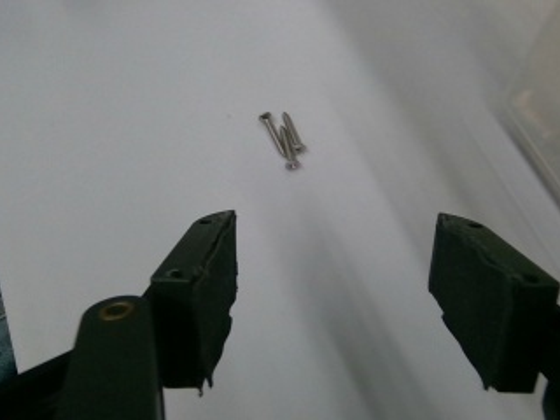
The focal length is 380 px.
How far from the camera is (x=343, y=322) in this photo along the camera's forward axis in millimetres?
157

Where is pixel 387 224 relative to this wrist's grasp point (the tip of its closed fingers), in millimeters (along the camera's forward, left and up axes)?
(56, -34, 0)

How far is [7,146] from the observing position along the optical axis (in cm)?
22.2

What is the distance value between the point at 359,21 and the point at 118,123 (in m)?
0.144

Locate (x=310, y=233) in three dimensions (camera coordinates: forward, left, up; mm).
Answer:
(173, -14, -11)

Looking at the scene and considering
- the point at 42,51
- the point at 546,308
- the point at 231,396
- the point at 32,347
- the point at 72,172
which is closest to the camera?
the point at 546,308

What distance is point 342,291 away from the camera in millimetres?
162

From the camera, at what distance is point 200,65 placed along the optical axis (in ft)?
0.711

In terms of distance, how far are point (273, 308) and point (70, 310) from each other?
9.7 cm

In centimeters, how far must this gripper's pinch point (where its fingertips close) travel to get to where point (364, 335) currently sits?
6.5

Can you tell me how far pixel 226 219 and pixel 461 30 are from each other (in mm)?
175

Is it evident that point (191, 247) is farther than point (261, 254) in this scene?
No

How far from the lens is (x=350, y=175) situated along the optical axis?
0.178 m

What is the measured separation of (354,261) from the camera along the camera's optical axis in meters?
0.165

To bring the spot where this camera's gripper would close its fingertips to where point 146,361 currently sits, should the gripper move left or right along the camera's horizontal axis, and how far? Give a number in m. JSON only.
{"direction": "left", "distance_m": 0.033}

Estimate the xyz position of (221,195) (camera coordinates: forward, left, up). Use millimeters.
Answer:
(187, 28, 7)

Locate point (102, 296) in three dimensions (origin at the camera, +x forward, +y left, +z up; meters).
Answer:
(0.181, 0.083, -0.041)

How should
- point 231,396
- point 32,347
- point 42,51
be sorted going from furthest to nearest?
point 42,51, point 32,347, point 231,396

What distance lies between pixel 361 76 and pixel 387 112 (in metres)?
0.026

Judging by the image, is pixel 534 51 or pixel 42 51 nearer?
pixel 534 51

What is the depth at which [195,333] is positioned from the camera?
71mm

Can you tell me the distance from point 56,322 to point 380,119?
7.14 inches

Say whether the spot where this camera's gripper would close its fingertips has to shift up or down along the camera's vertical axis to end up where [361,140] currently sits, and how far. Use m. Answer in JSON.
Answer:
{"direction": "up", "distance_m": 0.040}

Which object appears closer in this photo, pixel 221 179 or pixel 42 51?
pixel 221 179

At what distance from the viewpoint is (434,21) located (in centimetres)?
19.8

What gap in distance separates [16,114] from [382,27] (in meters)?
0.216

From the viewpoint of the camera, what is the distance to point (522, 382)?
2.77 inches
